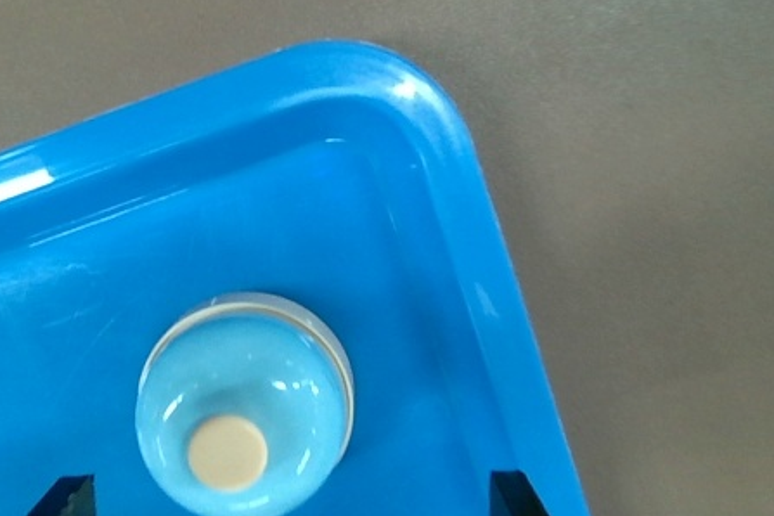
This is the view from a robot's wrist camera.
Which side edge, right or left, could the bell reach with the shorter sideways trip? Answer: Left.
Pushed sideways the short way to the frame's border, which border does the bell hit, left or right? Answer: Left.
